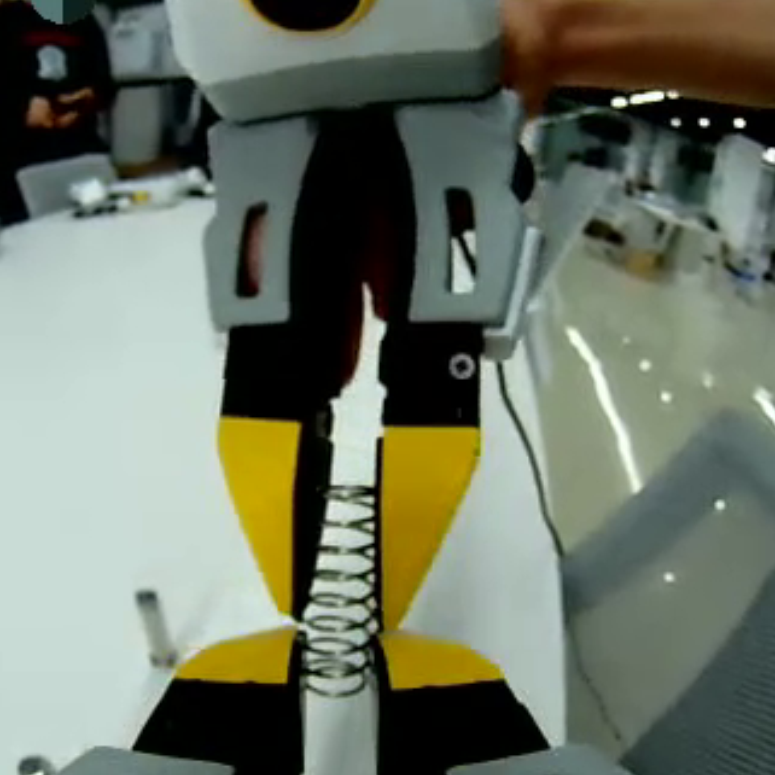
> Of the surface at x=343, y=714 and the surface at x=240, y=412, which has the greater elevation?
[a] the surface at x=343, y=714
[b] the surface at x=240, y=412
b
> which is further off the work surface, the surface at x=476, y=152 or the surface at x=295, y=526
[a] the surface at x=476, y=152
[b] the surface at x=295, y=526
a
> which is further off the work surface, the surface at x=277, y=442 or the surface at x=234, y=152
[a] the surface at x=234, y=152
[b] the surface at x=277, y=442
a
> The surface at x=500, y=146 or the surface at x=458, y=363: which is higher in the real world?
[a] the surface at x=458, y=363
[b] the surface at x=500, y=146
b
